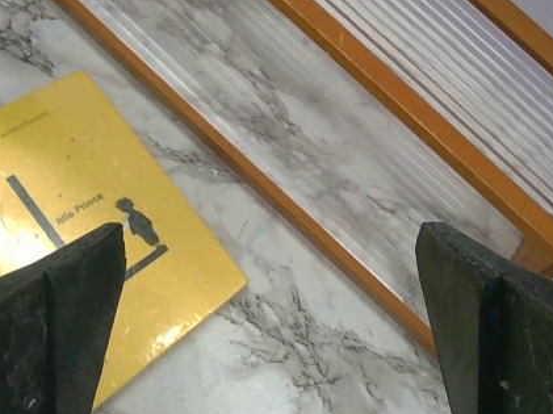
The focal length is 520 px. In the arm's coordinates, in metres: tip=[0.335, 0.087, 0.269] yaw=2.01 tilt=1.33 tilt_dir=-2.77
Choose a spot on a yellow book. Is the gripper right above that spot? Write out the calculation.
Yellow book: pixel (51, 166)
Going straight down, the gripper lands at: (183, 337)
Error right in the image ≈ -0.103 m
Error up in the image ≈ 0.116 m
Image right, in the arm's axes = (cos(yaw), sin(yaw)) = (cos(2.01), sin(2.01)) = (-0.425, 0.905)
Image up, in the arm's axes = (-sin(yaw), cos(yaw)) = (-0.905, -0.425)
Move = error right × image right + error up × image up = -0.103 × (-0.425, 0.905) + 0.116 × (-0.905, -0.425) = (-0.061, -0.143) m
New position = tip + move = (0.335, 0.087) + (-0.061, -0.143) = (0.274, -0.056) m
Distance to move = √((-0.061)² + (-0.143)²) = 0.155 m
Lined up (within 0.02 m)? 0.155 ≥ 0.02, so no
